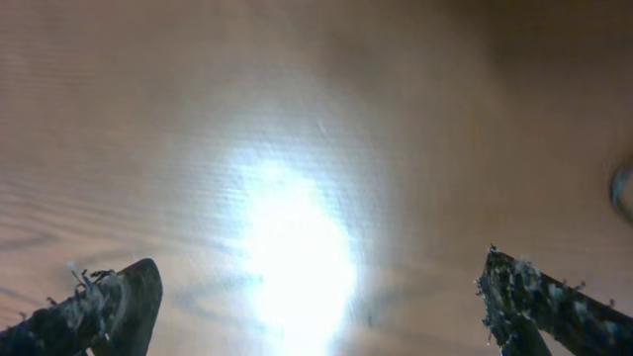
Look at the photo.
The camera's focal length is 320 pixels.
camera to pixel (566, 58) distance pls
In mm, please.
Somewhere near 158 mm.
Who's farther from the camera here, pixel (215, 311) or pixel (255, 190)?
Pixel (215, 311) is the farther one.
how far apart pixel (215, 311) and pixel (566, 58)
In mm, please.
Looks like 274 mm.
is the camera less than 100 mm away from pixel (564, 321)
Yes.
